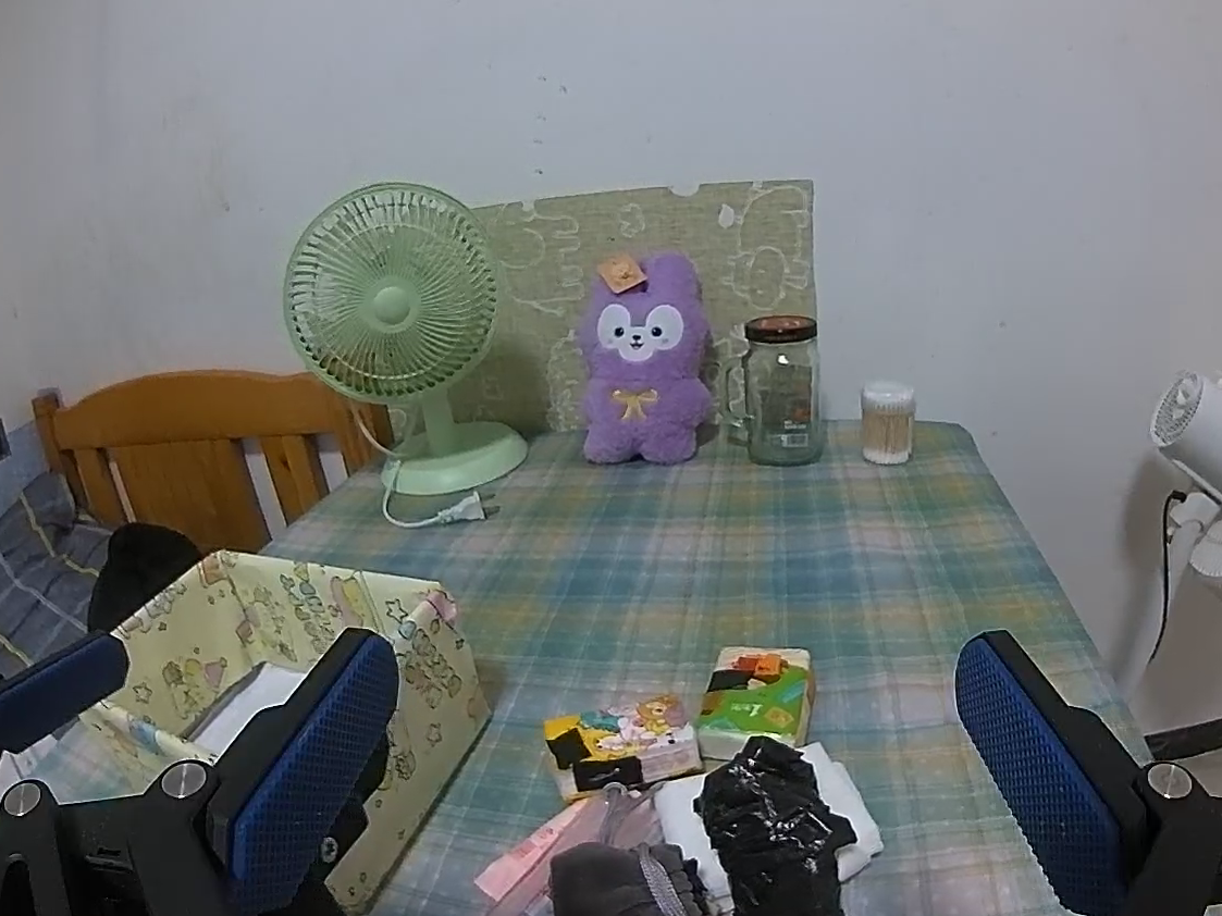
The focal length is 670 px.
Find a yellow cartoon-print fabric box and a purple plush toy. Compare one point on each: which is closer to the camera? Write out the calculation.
Yellow cartoon-print fabric box: at (232, 616), depth ≈ 36.7 cm
Purple plush toy: at (642, 341), depth ≈ 67.9 cm
Comparison: 36.7 < 67.9
Closer: yellow cartoon-print fabric box
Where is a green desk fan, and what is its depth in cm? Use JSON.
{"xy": [389, 282], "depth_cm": 55.7}
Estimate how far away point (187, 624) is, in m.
0.33
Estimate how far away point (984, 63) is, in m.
0.60
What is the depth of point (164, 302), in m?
0.82
